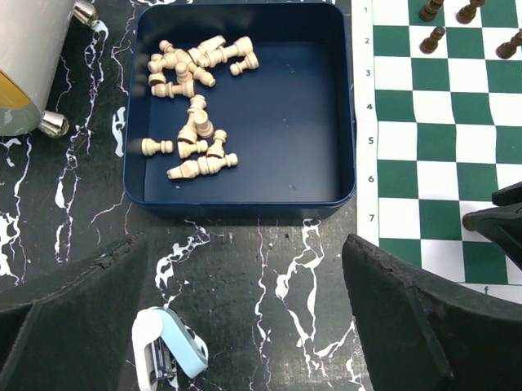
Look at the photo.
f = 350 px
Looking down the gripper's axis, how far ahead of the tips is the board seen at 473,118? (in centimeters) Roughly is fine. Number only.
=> 19
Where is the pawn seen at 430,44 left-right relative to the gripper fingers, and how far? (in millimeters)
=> 182 right
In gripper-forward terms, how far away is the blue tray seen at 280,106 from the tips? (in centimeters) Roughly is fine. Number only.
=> 21
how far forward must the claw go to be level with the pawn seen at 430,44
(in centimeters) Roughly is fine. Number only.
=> 26
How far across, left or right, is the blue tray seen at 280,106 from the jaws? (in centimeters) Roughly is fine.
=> 3 right
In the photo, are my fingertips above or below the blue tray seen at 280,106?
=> below
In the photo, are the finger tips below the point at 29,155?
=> yes
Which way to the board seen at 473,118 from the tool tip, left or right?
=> right
